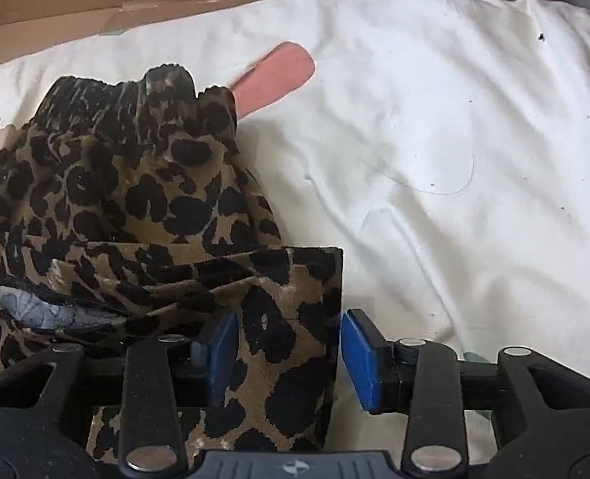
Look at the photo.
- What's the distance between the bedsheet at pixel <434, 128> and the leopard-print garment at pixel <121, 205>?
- ~7.0 in
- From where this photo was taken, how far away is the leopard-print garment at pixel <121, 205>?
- Around 10.0 in.
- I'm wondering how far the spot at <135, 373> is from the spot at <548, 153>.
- Roughly 9.0 in.
